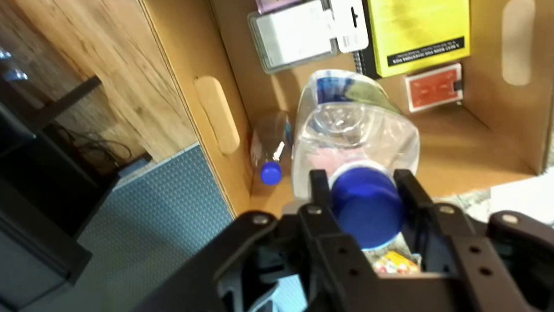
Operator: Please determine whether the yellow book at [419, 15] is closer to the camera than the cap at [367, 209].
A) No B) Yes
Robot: A) No
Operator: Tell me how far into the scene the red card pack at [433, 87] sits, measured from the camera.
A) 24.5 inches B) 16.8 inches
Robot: A) 24.5 inches
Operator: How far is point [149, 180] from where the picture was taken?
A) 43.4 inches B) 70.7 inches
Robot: B) 70.7 inches
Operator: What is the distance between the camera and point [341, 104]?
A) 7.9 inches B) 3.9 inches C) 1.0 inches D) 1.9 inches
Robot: A) 7.9 inches
